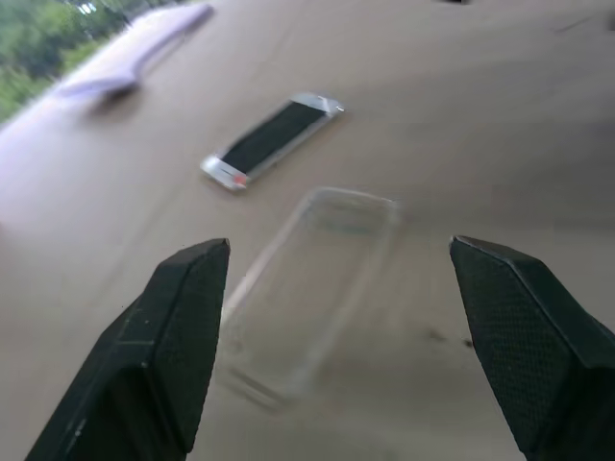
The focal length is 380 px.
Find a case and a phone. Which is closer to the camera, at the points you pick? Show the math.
Case: at (312, 282), depth ≈ 19.6 cm
Phone: at (272, 139), depth ≈ 28.7 cm
Comparison: 19.6 < 28.7
Answer: case
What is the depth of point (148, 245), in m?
0.256
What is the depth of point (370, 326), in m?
0.173
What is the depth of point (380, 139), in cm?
25.4
